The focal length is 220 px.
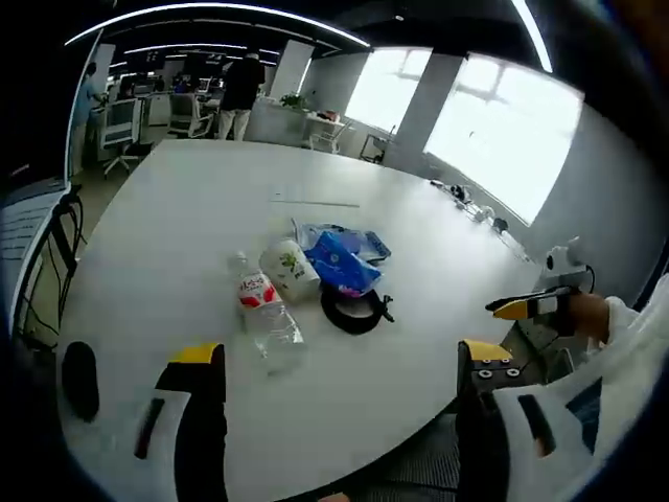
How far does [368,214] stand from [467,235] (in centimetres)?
56.7

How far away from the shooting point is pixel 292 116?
145.4 cm

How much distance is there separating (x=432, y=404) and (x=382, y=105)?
4.098 metres

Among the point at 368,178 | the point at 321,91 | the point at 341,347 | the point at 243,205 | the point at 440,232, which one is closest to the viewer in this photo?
the point at 341,347

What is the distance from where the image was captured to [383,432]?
201 mm

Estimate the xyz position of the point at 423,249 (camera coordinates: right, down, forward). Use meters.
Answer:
(0.245, 0.003, 0.622)

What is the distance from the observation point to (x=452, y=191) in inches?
65.55

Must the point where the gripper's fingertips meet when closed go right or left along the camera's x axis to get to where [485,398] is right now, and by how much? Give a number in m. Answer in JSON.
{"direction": "right", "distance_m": 0.055}

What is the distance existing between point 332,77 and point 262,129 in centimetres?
436.2

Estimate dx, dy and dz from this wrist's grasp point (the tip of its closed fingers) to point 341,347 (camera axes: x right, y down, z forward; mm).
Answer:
(3, 91, 168)

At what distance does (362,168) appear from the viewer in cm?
112.0

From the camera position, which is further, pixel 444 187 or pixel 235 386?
pixel 444 187

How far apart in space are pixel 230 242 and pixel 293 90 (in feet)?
19.136

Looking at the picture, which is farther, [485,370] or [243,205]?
[243,205]

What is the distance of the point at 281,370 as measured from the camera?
0.772 ft

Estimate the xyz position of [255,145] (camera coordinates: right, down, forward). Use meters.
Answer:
(-0.401, -0.480, 0.899)

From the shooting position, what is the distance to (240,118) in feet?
6.745

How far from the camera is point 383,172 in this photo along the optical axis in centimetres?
124.2

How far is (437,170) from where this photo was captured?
97.83 inches

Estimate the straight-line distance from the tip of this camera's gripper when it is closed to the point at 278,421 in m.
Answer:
0.167

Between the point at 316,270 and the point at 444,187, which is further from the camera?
the point at 444,187

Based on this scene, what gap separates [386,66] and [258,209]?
429.7 centimetres

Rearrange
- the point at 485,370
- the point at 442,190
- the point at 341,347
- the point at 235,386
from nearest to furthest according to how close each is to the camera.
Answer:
the point at 485,370 < the point at 235,386 < the point at 341,347 < the point at 442,190

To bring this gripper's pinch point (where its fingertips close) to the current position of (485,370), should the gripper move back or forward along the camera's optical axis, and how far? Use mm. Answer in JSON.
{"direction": "back", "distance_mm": 55}

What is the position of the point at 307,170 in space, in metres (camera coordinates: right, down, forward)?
(-0.129, -0.300, 0.812)

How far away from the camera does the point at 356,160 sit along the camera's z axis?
1263 mm

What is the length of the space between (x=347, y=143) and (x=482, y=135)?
2309 millimetres
